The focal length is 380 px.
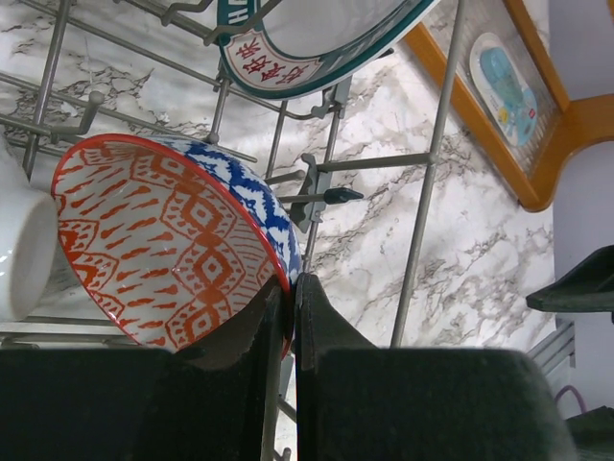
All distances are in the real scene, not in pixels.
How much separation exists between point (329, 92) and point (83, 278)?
171mm

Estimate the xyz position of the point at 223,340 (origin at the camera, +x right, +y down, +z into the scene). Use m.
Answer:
(-0.019, 0.023, 0.082)

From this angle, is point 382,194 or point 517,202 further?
point 517,202

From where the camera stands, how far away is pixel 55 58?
7.57 inches

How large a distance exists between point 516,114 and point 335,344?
52.7cm

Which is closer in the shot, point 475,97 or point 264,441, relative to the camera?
point 264,441

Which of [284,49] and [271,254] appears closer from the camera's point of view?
[271,254]

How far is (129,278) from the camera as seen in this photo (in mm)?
185

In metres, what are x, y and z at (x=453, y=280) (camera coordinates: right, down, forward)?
(0.176, 0.056, 0.461)

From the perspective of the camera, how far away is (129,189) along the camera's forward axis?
0.168 meters

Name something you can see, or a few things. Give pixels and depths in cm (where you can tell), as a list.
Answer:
- red-and-blue patterned ceramic bowl [164, 240]: 18.4 cm
- white ceramic mug [24, 250]

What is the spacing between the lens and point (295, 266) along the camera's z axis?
0.461ft

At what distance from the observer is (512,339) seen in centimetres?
56.3

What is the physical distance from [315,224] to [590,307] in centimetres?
16.8

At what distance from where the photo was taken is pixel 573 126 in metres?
0.537

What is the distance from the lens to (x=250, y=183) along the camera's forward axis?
13.6cm

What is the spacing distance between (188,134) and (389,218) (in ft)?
0.700

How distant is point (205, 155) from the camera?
13.2 cm
